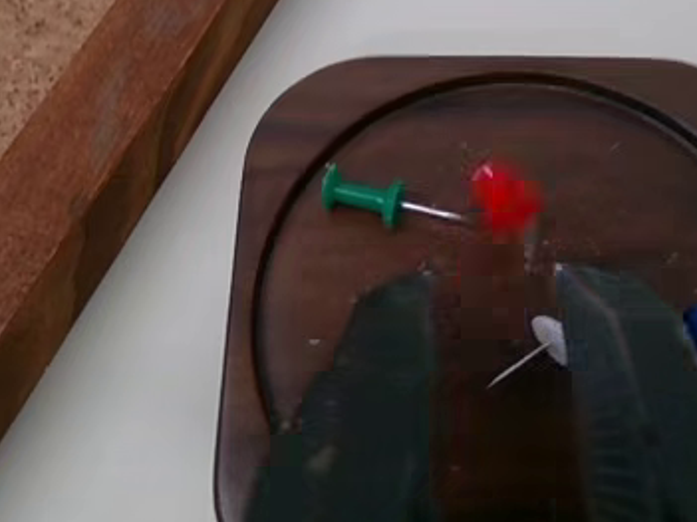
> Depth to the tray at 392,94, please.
Somewhere near 0.127 m.
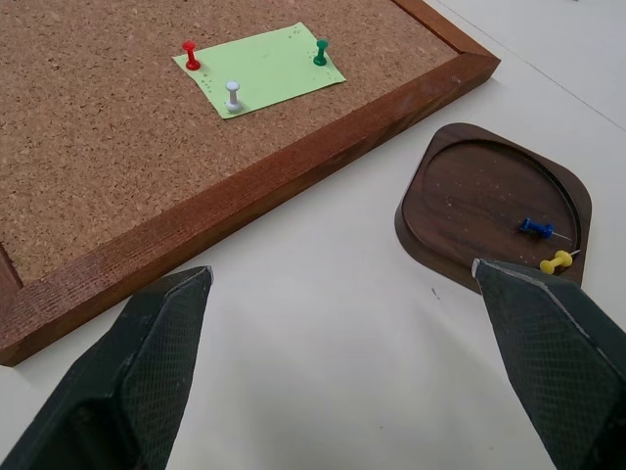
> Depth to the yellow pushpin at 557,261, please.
Somewhere near 0.166 m.
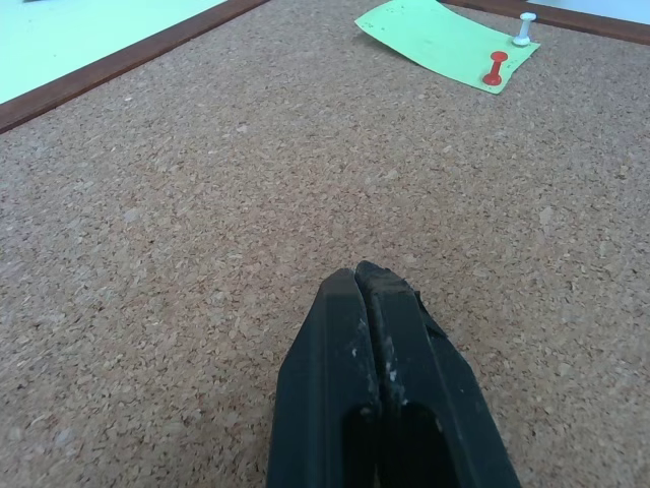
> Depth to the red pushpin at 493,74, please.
Somewhere near 0.169 m.
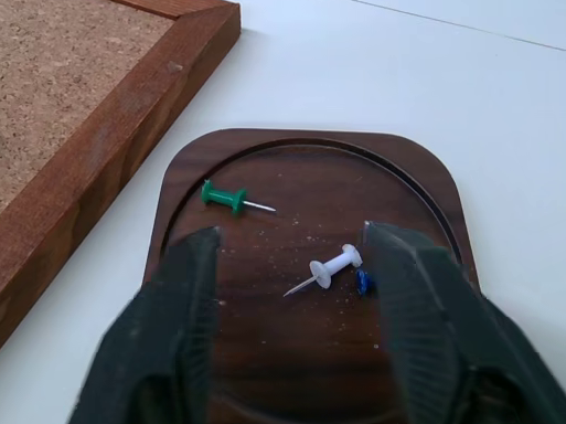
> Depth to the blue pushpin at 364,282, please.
Somewhere near 0.117 m.
